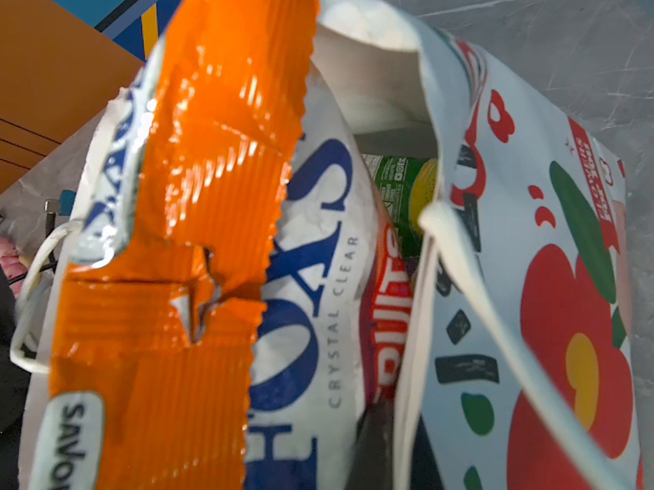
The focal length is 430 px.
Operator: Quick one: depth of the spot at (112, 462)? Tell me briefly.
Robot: Somewhere near 75 mm.
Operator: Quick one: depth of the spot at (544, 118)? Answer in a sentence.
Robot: Its depth is about 163 mm.
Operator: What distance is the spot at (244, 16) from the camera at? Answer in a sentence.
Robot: The spot at (244, 16) sits about 79 mm away.
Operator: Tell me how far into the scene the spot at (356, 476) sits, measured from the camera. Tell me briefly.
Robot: About 78 mm from the camera.
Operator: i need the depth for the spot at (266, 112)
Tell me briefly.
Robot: Depth: 81 mm.
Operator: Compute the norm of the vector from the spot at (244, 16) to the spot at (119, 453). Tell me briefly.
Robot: Just about 71 mm.
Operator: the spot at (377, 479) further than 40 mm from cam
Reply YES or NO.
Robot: YES
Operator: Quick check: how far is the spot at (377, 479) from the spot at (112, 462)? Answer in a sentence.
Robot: I'd say 41 mm.
